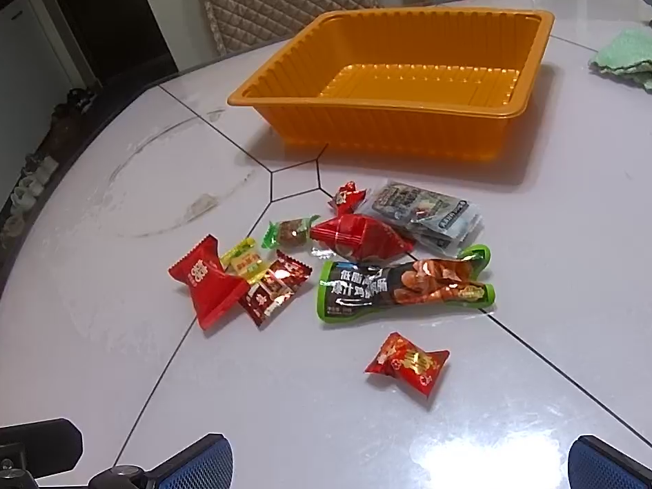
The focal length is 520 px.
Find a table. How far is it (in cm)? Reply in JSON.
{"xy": [609, 322], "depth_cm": 31.4}
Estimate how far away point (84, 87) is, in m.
2.624
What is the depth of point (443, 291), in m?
0.328
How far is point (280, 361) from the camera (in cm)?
34.0
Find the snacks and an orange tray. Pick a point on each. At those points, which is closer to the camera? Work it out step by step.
Snacks: pixel (333, 274), depth: about 34.4 cm
Orange tray: pixel (402, 81), depth: about 52.9 cm
Depths: 34.4 < 52.9
Closer: snacks
